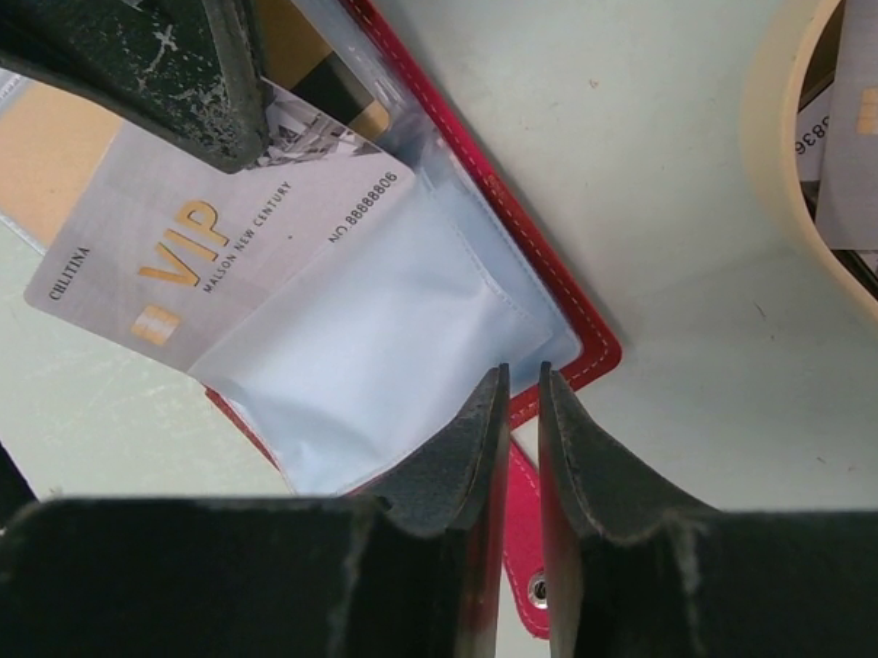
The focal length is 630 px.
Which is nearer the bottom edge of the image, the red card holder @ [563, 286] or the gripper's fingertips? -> The gripper's fingertips
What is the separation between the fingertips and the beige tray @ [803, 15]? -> Roughly 0.094 metres
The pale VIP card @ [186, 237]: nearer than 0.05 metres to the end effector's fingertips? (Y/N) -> N
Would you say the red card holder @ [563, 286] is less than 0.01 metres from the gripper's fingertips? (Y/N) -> N
